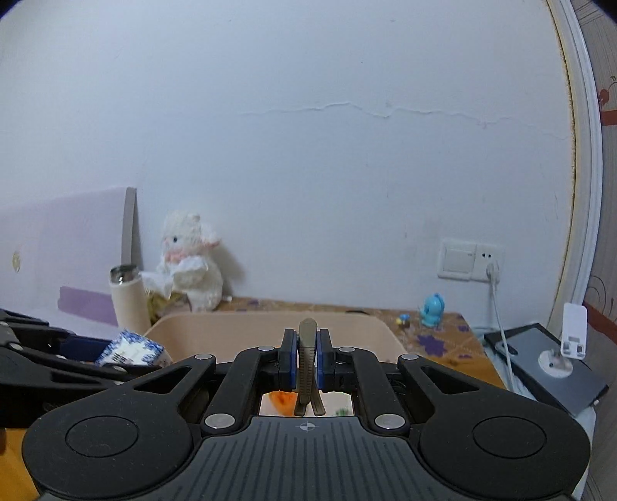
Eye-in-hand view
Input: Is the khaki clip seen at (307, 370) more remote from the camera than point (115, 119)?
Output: no
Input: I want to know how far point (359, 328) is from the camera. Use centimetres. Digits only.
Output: 37.3
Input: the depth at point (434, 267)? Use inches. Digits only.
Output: 24.2
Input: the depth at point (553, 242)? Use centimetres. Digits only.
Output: 53.6
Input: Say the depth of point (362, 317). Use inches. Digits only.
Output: 14.6
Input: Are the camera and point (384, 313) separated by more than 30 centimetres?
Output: yes
